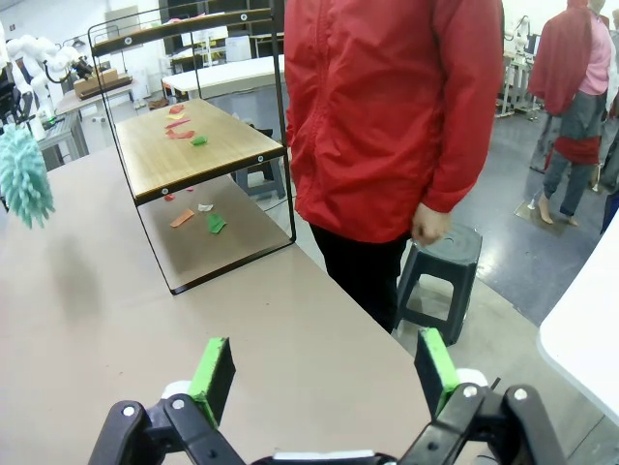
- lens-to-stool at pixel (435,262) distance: 1.18 meters.
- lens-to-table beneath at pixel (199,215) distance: 0.63 meters.
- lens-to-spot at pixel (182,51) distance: 4.45 meters.
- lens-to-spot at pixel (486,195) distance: 2.25 meters.
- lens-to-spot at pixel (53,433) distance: 0.29 meters.
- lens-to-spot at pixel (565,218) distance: 1.98 meters.
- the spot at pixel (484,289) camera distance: 1.53 meters.
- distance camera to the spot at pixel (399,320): 1.42 meters.
